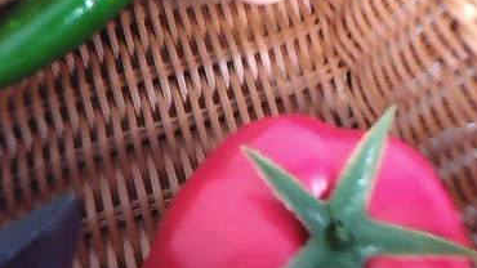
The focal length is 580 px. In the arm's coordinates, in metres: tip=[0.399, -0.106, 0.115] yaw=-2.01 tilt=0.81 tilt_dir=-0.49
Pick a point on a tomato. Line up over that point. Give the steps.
Tomato: pixel (308, 266)
Where the gripper would land: (301, 213)
Gap right in the picture ≈ 0.001 m
Gap up in the picture ≈ -0.012 m
Picture right, in the arm's axes = (cos(yaw), sin(yaw)) = (cos(-2.01), sin(-2.01)) = (-0.425, -0.905)
Picture up, in the arm's axes = (-sin(yaw), cos(yaw)) = (0.905, -0.425)
Move = gap right · picture right + gap up · picture up = 0.001 · (-0.425, -0.905) + (-0.012) · (0.905, -0.425) = (-0.011, 0.004) m
New position = tip + move = (0.399, -0.106) + (-0.011, 0.004) = (0.388, -0.102) m
Distance to move = √((-0.011)² + 0.004²) = 0.012 m
Lined up before moving (within 0.02 m)? 0.012 < 0.02, so yes
